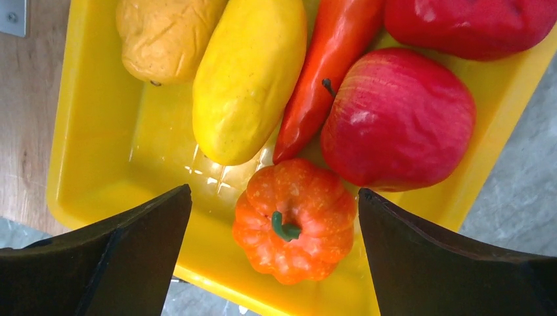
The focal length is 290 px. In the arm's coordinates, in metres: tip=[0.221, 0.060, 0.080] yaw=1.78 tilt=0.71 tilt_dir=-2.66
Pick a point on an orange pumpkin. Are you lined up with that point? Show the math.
Orange pumpkin: at (293, 227)
Spot straight below the gripper: (281, 181)
Gap right in the picture ≈ 0.008 m
Gap up in the picture ≈ -0.024 m
Picture right, in the arm's axes = (cos(yaw), sin(yaw)) = (cos(1.78), sin(1.78)) = (-0.208, 0.978)
Picture up, in the arm's axes = (-sin(yaw), cos(yaw)) = (-0.978, -0.208)
Move = gap right · picture right + gap up · picture up = 0.008 · (-0.208, 0.978) + (-0.024) · (-0.978, -0.208) = (0.022, 0.013) m
Target = tip + move = (0.221, 0.060) + (0.022, 0.013) = (0.243, 0.073) m
Length of the move = √(0.022² + 0.013²) = 0.026 m
Lined up (within 0.02 m)? 0.026 ≥ 0.02, so no
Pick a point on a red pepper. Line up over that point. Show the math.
Red pepper: at (349, 22)
Spot straight below the gripper: (281, 181)
Gap right in the picture ≈ 0.035 m
Gap up in the picture ≈ 0.090 m
Picture right, in the arm's axes = (cos(yaw), sin(yaw)) = (cos(1.78), sin(1.78)) = (-0.208, 0.978)
Picture up, in the arm's axes = (-sin(yaw), cos(yaw)) = (-0.978, -0.208)
Move = gap right · picture right + gap up · picture up = 0.035 · (-0.208, 0.978) + 0.090 · (-0.978, -0.208) = (-0.095, 0.016) m
Target = tip + move = (0.221, 0.060) + (-0.095, 0.016) = (0.126, 0.076) m
Length of the move = √((-0.095)² + 0.016²) = 0.096 m
Lined up already (within 0.02 m)? 0.096 ≥ 0.02, so no
